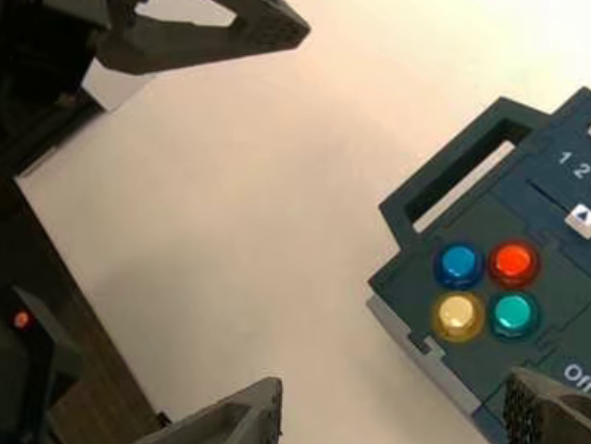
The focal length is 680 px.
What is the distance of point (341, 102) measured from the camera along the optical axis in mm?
623

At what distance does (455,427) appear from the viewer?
0.460 m

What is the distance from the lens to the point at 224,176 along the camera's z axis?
2.072ft

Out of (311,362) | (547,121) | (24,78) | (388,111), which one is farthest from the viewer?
(388,111)

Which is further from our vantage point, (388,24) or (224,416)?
(388,24)

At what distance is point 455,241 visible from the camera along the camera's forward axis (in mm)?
423

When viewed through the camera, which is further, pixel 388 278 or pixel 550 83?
pixel 550 83

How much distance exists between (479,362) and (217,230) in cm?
29.2

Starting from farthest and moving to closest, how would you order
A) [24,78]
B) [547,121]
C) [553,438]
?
[547,121] > [24,78] > [553,438]

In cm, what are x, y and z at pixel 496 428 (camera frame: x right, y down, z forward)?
(11.4, 11.7, 36.4)

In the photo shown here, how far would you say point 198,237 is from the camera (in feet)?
2.003

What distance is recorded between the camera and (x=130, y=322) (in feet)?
1.954

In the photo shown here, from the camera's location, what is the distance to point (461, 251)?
410 mm

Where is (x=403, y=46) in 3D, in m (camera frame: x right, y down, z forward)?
(0.100, -0.160, 0.626)

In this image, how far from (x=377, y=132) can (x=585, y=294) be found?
264mm

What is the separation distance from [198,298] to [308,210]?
120 mm

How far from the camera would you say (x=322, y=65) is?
649 mm

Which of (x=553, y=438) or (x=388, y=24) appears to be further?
(x=388, y=24)

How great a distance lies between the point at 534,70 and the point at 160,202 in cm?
35.4

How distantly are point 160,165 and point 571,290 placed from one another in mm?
415

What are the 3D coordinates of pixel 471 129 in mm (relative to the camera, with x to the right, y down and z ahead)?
(120, -63, 457)

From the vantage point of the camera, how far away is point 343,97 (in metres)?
0.625

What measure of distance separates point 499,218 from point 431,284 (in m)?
0.061
